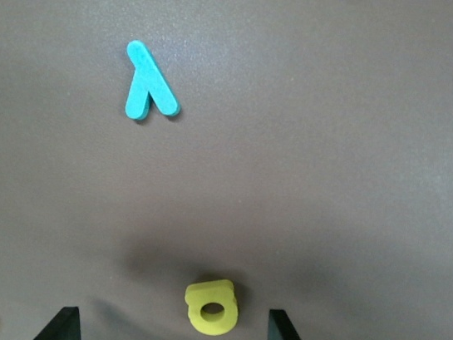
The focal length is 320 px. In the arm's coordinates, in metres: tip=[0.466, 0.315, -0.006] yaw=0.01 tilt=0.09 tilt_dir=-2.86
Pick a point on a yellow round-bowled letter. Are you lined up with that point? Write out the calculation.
Yellow round-bowled letter: pixel (213, 308)
Spot straight below the gripper: (177, 316)
Offset right in the picture ≈ 0.018 m
Offset up in the picture ≈ 0.006 m
Picture right, in the arm's axes = (cos(yaw), sin(yaw)) = (cos(0.01), sin(0.01)) = (1.000, 0.010)
Picture up, in the arm's axes = (-sin(yaw), cos(yaw)) = (-0.010, 1.000)
Move = offset right * picture right + offset up * picture up = 0.018 * (1.000, 0.010) + 0.006 * (-0.010, 1.000) = (0.018, 0.006) m
Goal = tip + move = (0.466, 0.315) + (0.018, 0.006) = (0.484, 0.321) m
Distance to move = sqrt(0.018^2 + 0.006^2) = 0.019 m
Lined up (within 0.02 m)? 0.019 < 0.02, so yes
